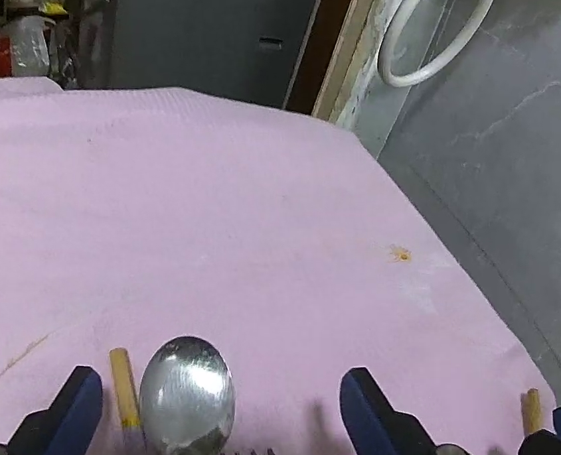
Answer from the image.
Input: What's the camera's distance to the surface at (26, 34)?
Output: 1.077 m
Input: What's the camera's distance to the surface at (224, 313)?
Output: 0.165 m
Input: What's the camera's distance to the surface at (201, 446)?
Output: 0.115 m
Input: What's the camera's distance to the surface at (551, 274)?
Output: 0.500 m
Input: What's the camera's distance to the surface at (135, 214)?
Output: 0.184 m
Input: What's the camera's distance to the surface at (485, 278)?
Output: 0.607 m
